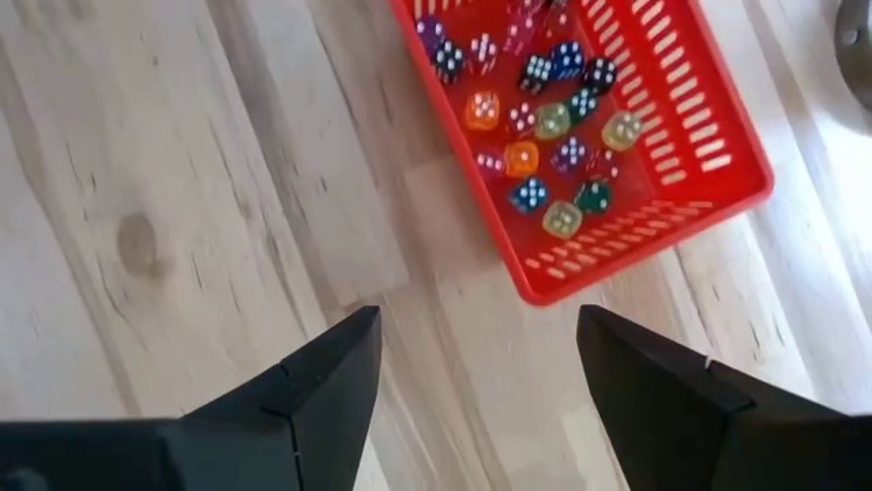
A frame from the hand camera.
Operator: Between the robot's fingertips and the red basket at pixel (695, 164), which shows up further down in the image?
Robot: The robot's fingertips are further down in the image.
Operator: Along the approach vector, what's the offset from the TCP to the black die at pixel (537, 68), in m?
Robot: To be level with the black die at pixel (537, 68), the gripper must still advance 0.128 m.
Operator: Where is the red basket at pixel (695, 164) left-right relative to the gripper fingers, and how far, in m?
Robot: Laterally, the red basket at pixel (695, 164) lies away from the gripper tips by 0.103 m to the right.
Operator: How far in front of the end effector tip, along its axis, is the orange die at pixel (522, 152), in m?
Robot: The axial distance from the jaws to the orange die at pixel (522, 152) is 0.113 m.
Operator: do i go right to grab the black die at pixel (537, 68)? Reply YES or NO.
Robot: YES
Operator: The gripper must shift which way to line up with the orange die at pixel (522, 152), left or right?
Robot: Measured against the claw, the orange die at pixel (522, 152) lies right.
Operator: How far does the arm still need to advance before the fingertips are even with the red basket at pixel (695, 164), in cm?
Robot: The gripper's remaining advance to be level with the red basket at pixel (695, 164) is 10.3 cm.
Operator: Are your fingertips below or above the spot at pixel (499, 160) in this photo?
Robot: In the photo, the fingertips are below the spot at pixel (499, 160).
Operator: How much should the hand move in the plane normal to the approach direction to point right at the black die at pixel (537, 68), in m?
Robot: The alignment correction needed for the black die at pixel (537, 68) in the gripper's frame is 0.033 m to the right and 0.060 m up.
